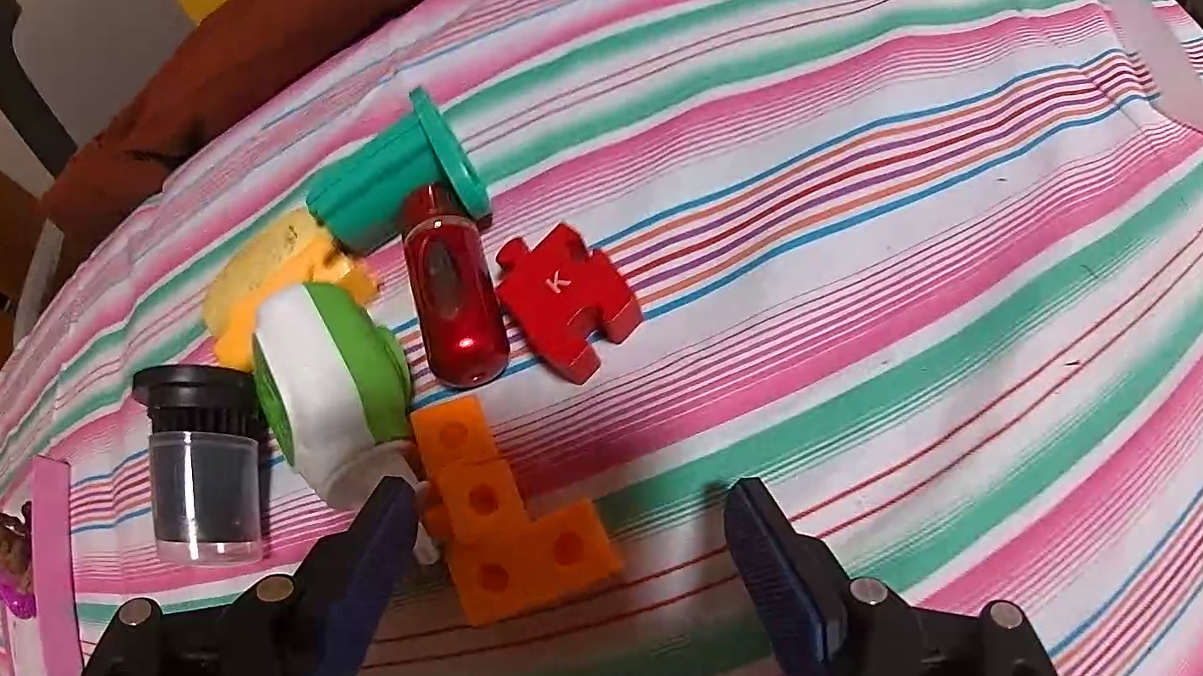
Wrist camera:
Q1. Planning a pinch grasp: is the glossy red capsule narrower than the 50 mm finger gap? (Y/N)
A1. Y

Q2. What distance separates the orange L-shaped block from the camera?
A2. 120 mm

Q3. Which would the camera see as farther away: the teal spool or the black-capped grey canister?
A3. the teal spool

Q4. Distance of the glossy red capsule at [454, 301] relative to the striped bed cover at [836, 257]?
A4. 116 mm

